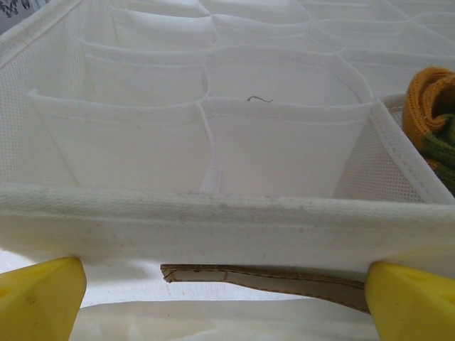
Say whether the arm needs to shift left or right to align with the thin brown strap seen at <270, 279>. right
